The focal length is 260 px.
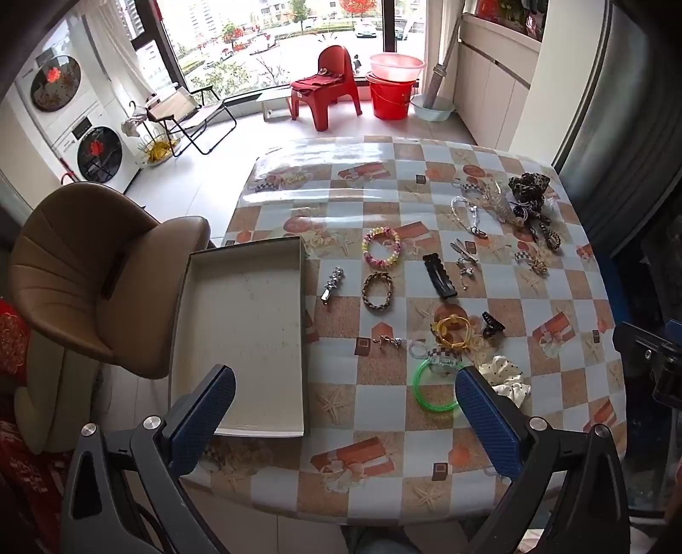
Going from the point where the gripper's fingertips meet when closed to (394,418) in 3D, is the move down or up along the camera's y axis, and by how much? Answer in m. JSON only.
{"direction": "down", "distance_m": 0.130}

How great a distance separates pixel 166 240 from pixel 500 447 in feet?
2.773

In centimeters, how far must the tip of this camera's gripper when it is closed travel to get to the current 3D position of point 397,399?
22.8

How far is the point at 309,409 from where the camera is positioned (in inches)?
12.67

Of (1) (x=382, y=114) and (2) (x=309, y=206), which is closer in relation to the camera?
(2) (x=309, y=206)

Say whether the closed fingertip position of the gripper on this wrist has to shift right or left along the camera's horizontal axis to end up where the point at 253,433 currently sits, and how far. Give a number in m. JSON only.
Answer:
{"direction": "left", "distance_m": 0.118}

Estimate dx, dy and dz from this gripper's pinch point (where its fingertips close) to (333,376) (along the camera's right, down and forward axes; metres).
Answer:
(-0.013, 0.080, 0.210)

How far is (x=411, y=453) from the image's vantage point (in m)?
0.285

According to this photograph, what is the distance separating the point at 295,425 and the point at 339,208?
368mm

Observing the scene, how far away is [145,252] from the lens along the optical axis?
0.635 metres

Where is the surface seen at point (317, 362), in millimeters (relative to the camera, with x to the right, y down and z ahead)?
(-36, 98, 351)

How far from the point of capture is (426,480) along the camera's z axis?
0.262 meters

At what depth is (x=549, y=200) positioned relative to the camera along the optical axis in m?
0.428

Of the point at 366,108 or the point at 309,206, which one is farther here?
the point at 366,108

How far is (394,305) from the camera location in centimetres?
37.7

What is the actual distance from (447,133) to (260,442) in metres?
1.901

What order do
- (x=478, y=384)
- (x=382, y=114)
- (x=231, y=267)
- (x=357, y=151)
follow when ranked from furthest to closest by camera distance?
(x=382, y=114)
(x=357, y=151)
(x=231, y=267)
(x=478, y=384)

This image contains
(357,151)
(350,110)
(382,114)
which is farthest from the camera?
(350,110)

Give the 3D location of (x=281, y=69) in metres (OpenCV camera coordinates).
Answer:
(-0.516, -1.841, 1.564)

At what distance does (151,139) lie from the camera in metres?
1.626

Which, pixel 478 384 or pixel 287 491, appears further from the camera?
pixel 287 491

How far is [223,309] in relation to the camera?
0.391 meters

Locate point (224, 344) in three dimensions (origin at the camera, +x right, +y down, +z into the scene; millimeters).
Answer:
(-181, 81, 365)

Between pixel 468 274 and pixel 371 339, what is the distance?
18.6 centimetres

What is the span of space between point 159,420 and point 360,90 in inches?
88.81

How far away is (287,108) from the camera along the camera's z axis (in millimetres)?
1723

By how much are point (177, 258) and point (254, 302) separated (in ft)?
1.316
